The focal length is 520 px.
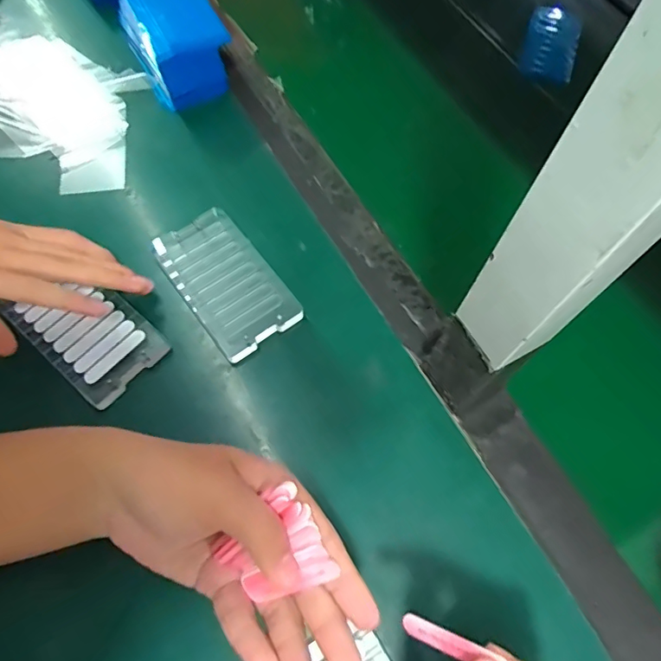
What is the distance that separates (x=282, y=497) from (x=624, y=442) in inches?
11.73

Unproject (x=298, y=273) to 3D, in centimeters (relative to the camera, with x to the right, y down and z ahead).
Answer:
(-2.7, -4.6, 42.2)

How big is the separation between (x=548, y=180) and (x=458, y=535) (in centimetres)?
23.6

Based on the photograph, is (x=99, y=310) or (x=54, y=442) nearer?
(x=54, y=442)

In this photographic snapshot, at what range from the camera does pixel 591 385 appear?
0.424m

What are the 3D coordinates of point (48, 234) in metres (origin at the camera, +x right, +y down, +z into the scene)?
(-0.196, -0.067, 0.360)

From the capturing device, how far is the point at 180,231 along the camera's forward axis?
1.386ft

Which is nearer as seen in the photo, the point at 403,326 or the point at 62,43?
the point at 403,326

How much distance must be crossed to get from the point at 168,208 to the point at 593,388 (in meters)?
0.383

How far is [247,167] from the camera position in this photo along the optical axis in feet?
1.513

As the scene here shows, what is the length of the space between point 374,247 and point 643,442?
0.264m

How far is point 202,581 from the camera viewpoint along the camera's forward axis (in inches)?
11.06

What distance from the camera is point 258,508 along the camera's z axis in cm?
25.1

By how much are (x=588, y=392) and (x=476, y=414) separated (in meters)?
0.125

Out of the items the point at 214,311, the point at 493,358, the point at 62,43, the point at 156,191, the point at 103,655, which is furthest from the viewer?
the point at 62,43

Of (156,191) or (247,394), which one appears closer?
(247,394)

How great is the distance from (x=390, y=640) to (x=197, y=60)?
0.477 m

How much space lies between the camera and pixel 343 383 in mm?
384

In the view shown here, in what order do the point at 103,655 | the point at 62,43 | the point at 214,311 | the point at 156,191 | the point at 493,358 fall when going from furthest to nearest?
the point at 62,43 > the point at 156,191 > the point at 214,311 > the point at 103,655 > the point at 493,358

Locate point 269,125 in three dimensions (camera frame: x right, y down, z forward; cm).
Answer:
(-5.7, -19.2, 48.2)

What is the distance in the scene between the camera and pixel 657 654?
313mm

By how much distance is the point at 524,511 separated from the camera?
0.350 meters

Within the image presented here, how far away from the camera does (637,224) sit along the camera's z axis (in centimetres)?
16.8
